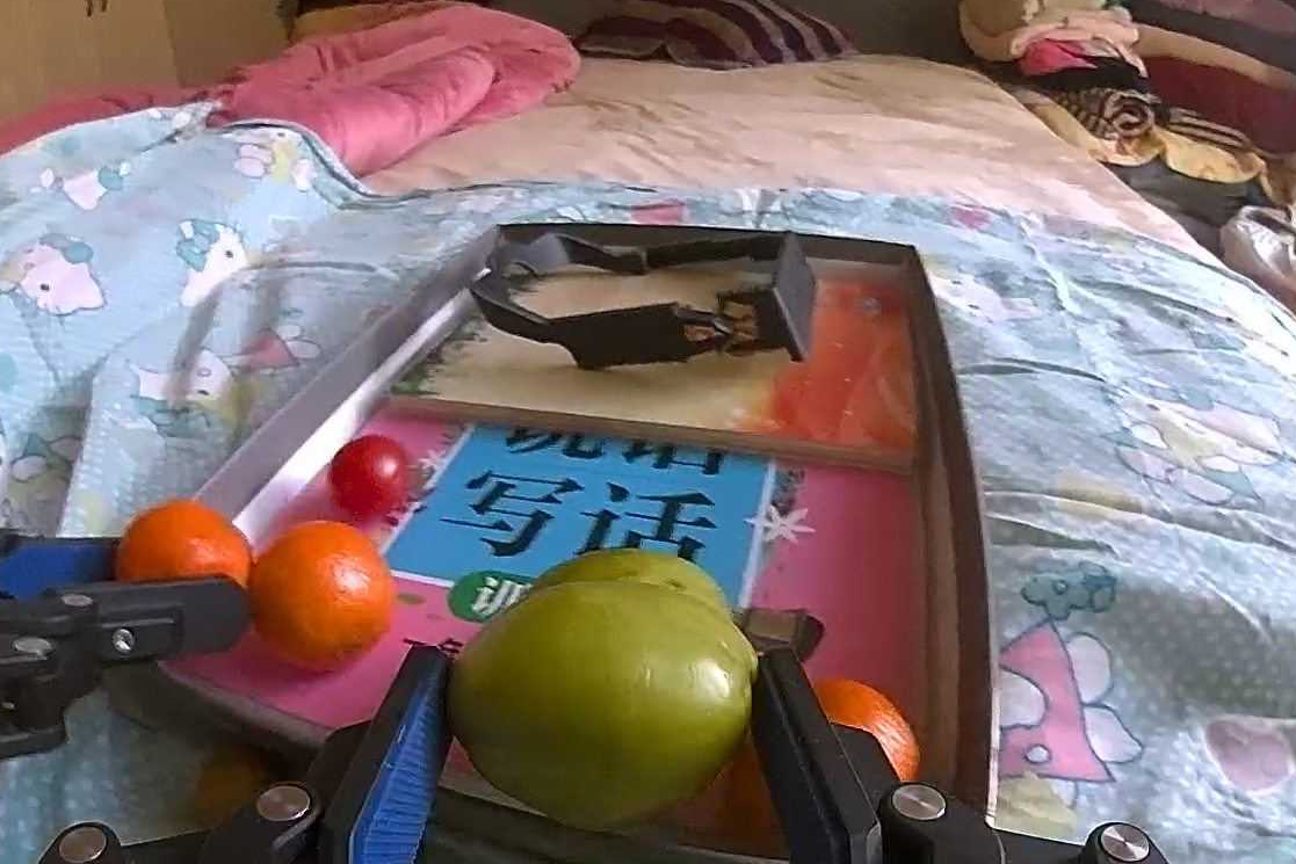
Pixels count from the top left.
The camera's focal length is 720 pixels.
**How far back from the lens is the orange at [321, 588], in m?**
around 0.164 m

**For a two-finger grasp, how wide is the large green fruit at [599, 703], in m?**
around 0.046 m

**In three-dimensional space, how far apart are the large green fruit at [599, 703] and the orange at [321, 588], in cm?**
around 9.6 cm

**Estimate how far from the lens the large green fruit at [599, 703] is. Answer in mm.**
around 98 mm

